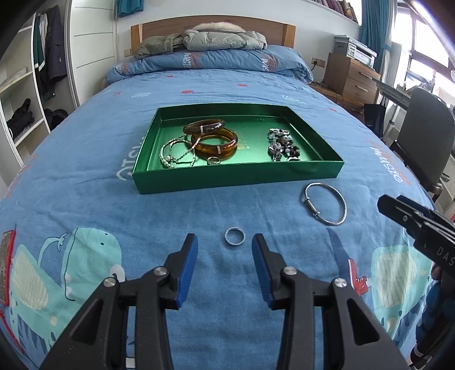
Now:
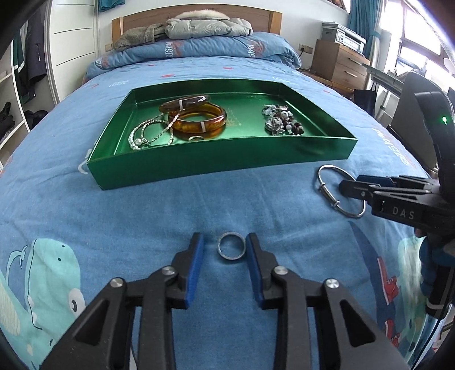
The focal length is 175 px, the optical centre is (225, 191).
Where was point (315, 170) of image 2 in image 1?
[303, 187]
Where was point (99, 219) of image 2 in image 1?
[138, 215]
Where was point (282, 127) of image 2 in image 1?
[282, 151]
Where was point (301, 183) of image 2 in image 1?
[290, 197]
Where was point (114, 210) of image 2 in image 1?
[151, 209]
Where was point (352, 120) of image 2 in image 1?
[352, 139]
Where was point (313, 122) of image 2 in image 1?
[310, 144]
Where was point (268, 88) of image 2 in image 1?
[275, 111]
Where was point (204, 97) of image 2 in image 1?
[220, 123]
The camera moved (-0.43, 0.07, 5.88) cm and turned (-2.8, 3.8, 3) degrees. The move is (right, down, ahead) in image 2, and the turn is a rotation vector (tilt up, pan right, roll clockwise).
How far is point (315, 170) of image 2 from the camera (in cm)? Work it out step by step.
Same point in image 1: (303, 187)
Lens distortion: too large to triangulate
Estimated depth ≈ 16.8 cm
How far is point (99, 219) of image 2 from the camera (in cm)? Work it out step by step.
Same point in image 1: (138, 215)
Lens distortion: too large to triangulate
Estimated depth ≈ 11.8 cm
